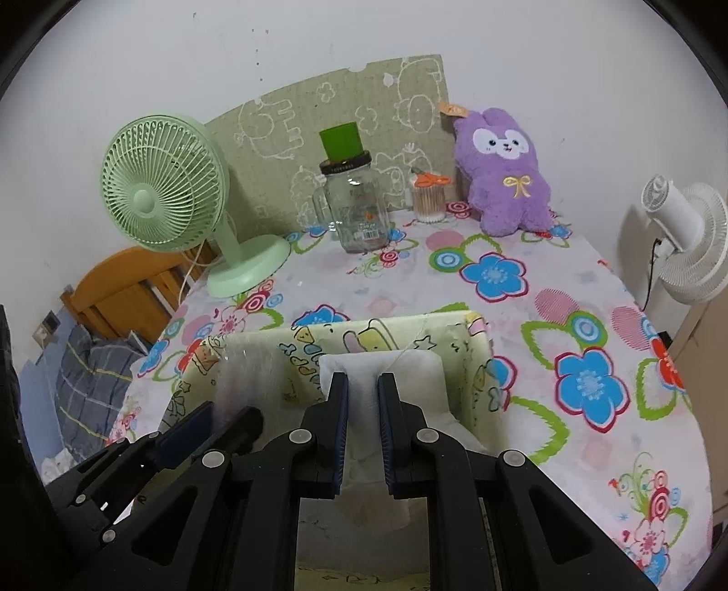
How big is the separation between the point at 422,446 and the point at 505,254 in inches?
13.04

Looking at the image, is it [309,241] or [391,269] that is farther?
[309,241]

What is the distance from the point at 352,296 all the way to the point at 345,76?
0.370 meters

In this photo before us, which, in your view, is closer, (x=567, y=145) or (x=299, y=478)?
(x=299, y=478)

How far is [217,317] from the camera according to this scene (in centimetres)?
39.4

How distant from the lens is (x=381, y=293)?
1.109 feet

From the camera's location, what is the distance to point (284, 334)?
6.86 inches

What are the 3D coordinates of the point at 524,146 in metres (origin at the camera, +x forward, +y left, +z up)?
(0.317, -0.247, 0.250)

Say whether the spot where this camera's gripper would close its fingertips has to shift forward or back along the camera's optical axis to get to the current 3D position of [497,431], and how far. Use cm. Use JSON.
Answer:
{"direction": "back", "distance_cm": 3.2}

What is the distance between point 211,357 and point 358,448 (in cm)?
13.2

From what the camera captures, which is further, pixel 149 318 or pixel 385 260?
pixel 149 318

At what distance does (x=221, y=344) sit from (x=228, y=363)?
0.016 meters

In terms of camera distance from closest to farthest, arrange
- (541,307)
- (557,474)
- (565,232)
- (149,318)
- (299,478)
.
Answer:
(299,478) → (557,474) → (541,307) → (565,232) → (149,318)

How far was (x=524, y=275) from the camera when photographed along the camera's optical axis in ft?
0.964

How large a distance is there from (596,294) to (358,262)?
0.325m

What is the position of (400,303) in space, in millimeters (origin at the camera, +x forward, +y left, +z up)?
(317, -44, 10)

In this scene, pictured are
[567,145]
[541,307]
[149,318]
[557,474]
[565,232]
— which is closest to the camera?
[557,474]

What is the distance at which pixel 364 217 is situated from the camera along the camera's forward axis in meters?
0.375

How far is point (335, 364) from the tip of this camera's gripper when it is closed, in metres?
0.019

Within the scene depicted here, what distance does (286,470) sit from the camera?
0.205 feet

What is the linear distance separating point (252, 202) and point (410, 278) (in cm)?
37.6

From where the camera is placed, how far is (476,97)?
345 mm

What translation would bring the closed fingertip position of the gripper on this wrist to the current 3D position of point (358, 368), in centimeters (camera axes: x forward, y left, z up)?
(0.7, 0.3, 0.8)

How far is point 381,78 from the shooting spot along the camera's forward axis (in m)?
0.343

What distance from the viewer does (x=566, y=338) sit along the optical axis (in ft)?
0.715

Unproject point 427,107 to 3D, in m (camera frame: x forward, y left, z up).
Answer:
(0.372, -0.110, 0.345)

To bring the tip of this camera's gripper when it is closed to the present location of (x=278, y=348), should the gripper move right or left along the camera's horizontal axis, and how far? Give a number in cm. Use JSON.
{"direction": "left", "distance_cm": 5.6}
